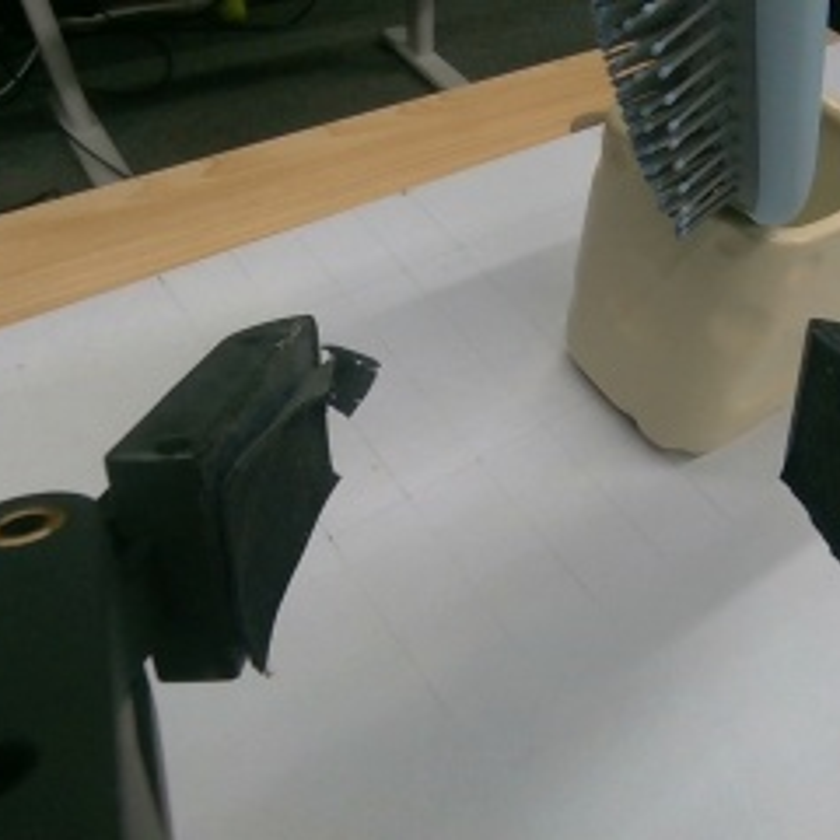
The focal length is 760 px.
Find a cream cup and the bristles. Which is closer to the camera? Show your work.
Cream cup: at (726, 306), depth ≈ 22.3 cm
Bristles: at (673, 106), depth ≈ 16.2 cm
Compare the depths: 16.2 < 22.3
Closer to the camera: bristles
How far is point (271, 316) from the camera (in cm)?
31.5
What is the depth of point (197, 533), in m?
0.075
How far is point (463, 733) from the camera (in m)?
0.221
